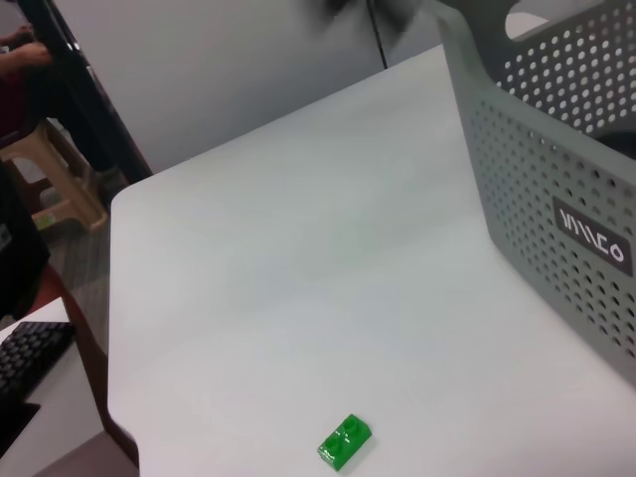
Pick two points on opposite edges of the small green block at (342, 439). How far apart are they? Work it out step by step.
Real size ~ 1.7 cm
Edges: (334, 431), (355, 451)
Size in pixels = sqrt((355 - 334)**2 + (451 - 431)**2) = 29 px
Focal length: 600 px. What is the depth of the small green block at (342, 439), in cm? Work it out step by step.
Distance from the camera = focal length * real size / size in pixels = 600 * 1.7 / 29 = 35.2 cm
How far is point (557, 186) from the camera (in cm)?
31.1
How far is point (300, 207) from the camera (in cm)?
60.4
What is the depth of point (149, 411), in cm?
45.7
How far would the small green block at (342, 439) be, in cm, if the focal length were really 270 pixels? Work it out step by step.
Distance from the camera = focal length * real size / size in pixels = 270 * 1.7 / 29 = 15.8 cm
